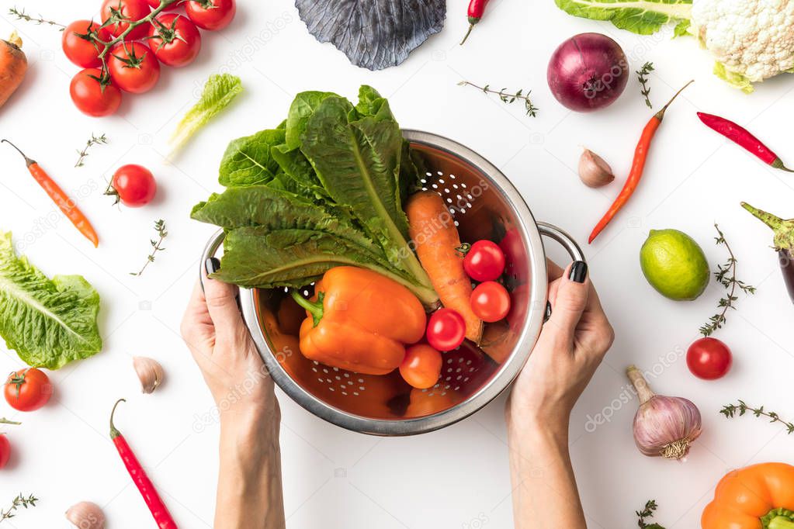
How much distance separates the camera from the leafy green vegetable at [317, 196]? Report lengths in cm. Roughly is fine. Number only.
71

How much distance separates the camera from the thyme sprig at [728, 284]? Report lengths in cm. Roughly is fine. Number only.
79

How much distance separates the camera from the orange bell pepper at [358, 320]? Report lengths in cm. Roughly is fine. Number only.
71

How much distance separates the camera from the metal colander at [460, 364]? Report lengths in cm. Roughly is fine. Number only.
76

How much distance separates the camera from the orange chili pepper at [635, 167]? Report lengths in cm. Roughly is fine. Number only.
79

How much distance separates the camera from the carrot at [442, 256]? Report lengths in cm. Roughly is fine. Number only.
74

